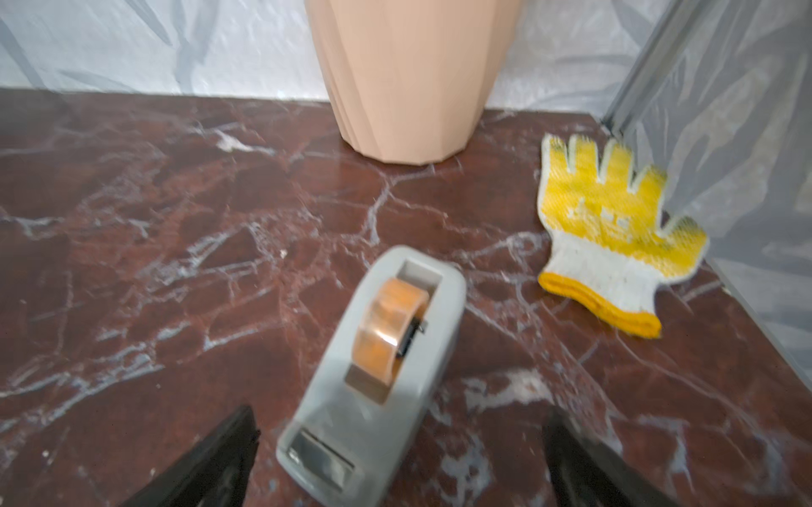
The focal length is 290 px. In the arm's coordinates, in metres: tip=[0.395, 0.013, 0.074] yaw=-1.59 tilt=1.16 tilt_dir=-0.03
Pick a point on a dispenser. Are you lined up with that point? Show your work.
Dispenser: at (373, 382)
Where the gripper would land if lowered vertically: (395, 440)
Gap right in the image ≈ -0.010 m
Gap up in the image ≈ 0.021 m
Image right, in the arm's axes = (cos(yaw), sin(yaw)) = (cos(-1.59), sin(-1.59)) = (-0.019, -1.000)
Image up, in the arm's axes = (-sin(yaw), cos(yaw)) = (1.000, -0.019)
Move = gap right × image right + gap up × image up = -0.010 × (-0.019, -1.000) + 0.021 × (1.000, -0.019) = (0.021, 0.010) m
New position = tip + move = (0.395, 0.013) + (0.021, 0.010) = (0.416, 0.023) m
Distance to move = √(0.021² + 0.010²) = 0.023 m
Lined up (within 0.02 m)? 0.023 ≥ 0.02, so no
